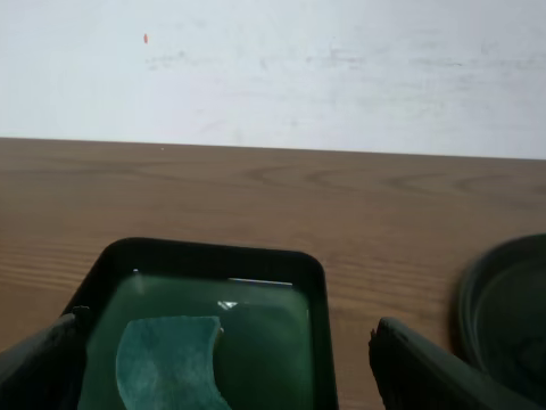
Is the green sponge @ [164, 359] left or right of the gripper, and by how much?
Just about 0.041 m left.
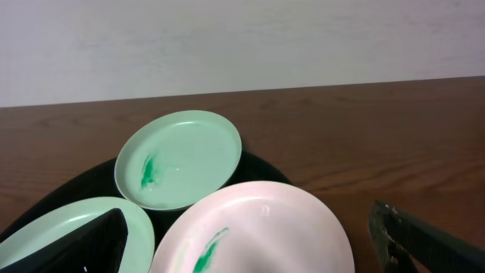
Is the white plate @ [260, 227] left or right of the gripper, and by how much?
Just about 0.021 m right.
